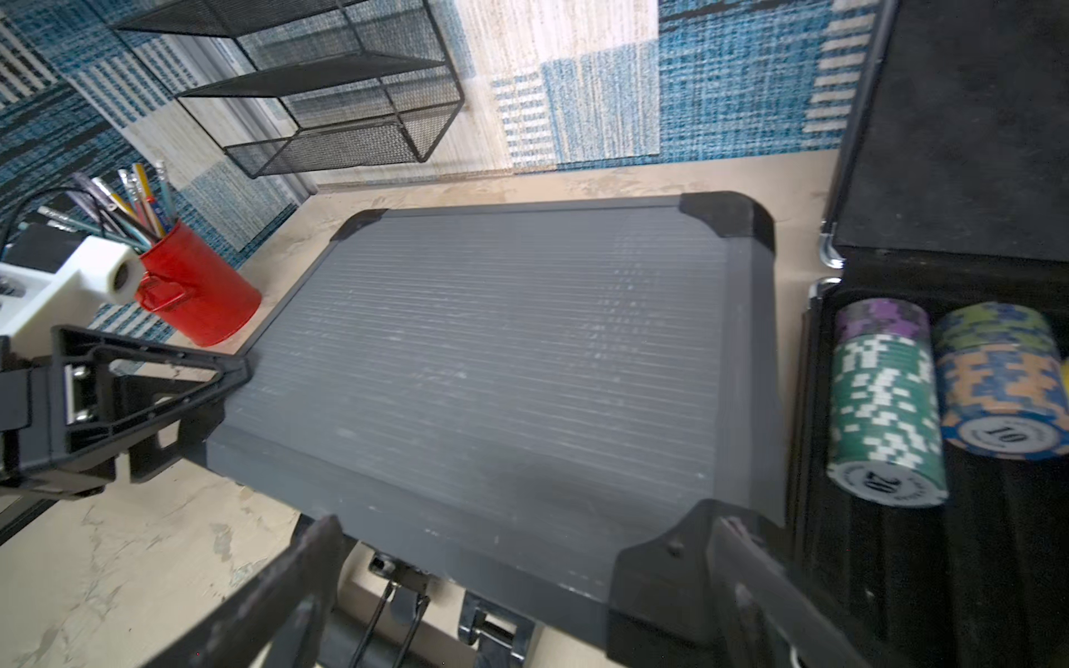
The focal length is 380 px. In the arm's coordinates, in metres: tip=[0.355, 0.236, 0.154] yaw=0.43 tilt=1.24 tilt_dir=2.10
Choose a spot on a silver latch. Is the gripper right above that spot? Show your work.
Silver latch: pixel (491, 630)
Going straight down, the gripper lands at: (563, 583)
Error right in the image ~ -0.049 m
Error up in the image ~ -0.002 m
Image right, in the arm's axes = (cos(yaw), sin(yaw)) = (cos(0.43), sin(0.43)) = (0.909, 0.417)
Image up, in the arm's axes = (-sin(yaw), cos(yaw)) = (-0.417, 0.909)
Move = error right * image right + error up * image up = -0.049 * (0.909, 0.417) + (-0.002) * (-0.417, 0.909) = (-0.044, -0.022) m
Target = tip + move = (0.355, 0.236) + (-0.044, -0.022) = (0.311, 0.214) m
Length of the move = sqrt((-0.044)**2 + (-0.022)**2) = 0.049 m
Lined up (within 0.02 m)? 0.049 >= 0.02, so no
